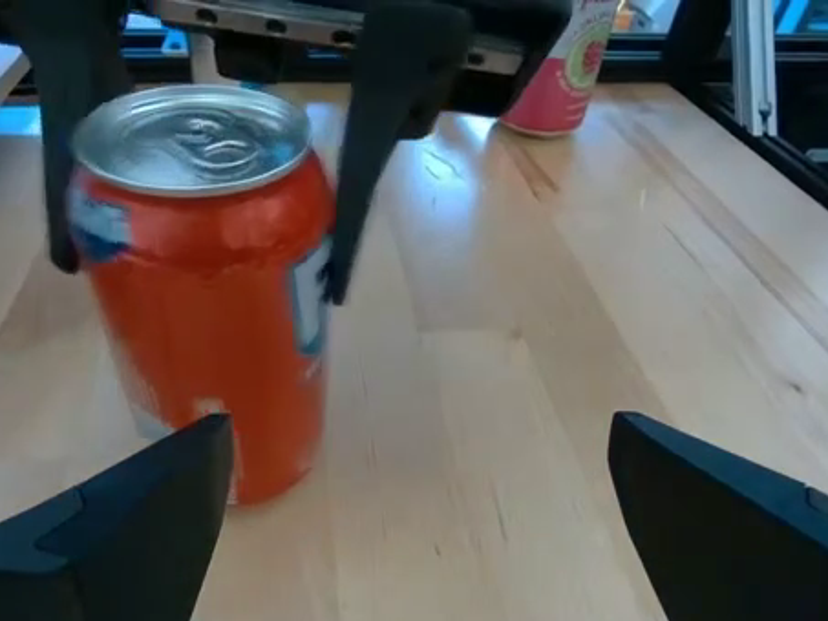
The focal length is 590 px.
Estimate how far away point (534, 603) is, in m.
0.18
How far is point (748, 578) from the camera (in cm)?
7.2
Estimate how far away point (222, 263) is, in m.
0.14
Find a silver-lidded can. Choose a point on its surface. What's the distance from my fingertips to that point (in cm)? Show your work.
Where the fingertips would meet: pixel (411, 439), depth: about 11.0 cm
Silver-lidded can: pixel (191, 139), depth: about 13.9 cm
Forward = object depth - fingertip depth = 13.9 - 11.0 = 2.9 cm
Right of the fingertips: about -4.9 cm
Down from the fingertips: about -6.5 cm
Straight-line distance = sqrt(forward^2 + right^2 + down^2) = sqrt(2.9^2 + (-4.9)^2 + (-6.5)^2) = 8.6 cm
